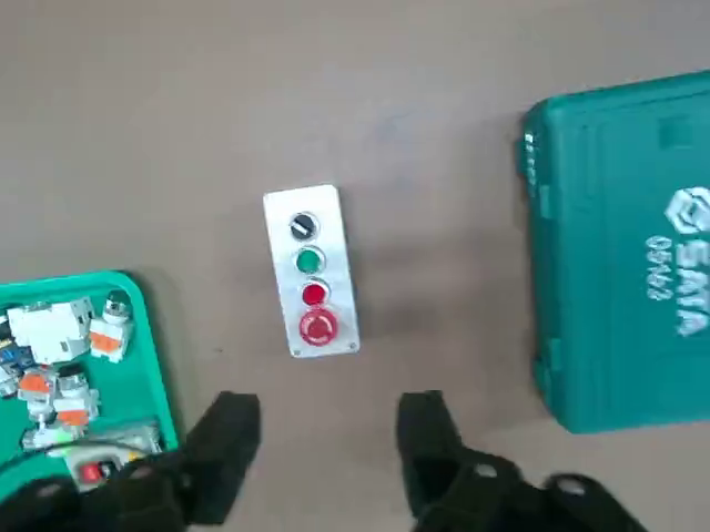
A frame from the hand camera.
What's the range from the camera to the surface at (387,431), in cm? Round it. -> 53 centimeters.
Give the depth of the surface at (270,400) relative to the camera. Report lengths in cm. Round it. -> 53 centimeters.
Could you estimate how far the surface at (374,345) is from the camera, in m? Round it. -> 0.51 meters.
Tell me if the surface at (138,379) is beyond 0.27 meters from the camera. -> Yes.
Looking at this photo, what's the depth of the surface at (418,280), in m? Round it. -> 0.49 meters.
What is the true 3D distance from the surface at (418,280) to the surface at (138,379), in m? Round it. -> 0.36 meters.
